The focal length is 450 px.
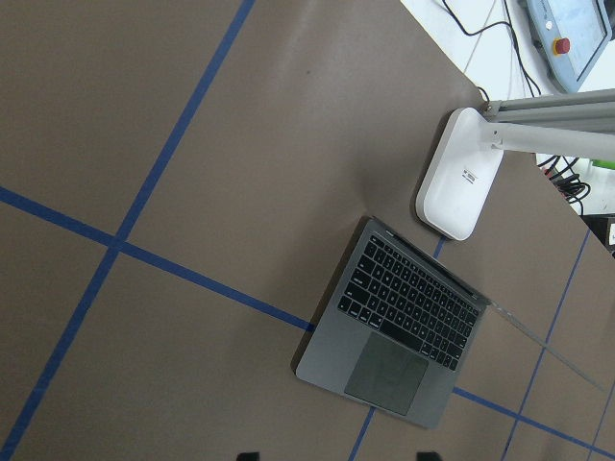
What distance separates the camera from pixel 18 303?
1.173 feet

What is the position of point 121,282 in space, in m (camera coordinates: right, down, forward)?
(-0.167, 0.045, 0.400)

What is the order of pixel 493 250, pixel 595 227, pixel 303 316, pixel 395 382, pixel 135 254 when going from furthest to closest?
pixel 595 227 → pixel 493 250 → pixel 395 382 → pixel 303 316 → pixel 135 254

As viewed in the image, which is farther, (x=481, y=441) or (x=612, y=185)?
(x=612, y=185)

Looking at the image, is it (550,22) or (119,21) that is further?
(550,22)

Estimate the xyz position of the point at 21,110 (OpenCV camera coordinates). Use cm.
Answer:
(-22.0, -9.3, 34.1)

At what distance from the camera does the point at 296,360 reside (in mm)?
522

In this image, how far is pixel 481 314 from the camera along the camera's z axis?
0.711 meters

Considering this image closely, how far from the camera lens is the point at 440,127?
0.605 m

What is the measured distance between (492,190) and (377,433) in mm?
398

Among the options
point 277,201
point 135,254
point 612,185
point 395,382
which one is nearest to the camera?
point 135,254

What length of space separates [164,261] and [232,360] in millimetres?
133

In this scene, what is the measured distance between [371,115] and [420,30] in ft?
0.441

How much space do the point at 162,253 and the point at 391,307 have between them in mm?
312

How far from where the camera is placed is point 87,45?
0.359 metres

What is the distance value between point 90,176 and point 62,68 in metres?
0.086

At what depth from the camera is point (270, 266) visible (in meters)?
0.485

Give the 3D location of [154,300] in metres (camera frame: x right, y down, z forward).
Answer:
(-0.144, 0.064, 0.419)

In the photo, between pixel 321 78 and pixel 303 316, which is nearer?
pixel 321 78

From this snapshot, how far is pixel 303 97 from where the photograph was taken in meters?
0.479

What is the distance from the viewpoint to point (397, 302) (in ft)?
1.952

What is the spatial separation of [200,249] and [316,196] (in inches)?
5.76

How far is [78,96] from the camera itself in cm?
36.1
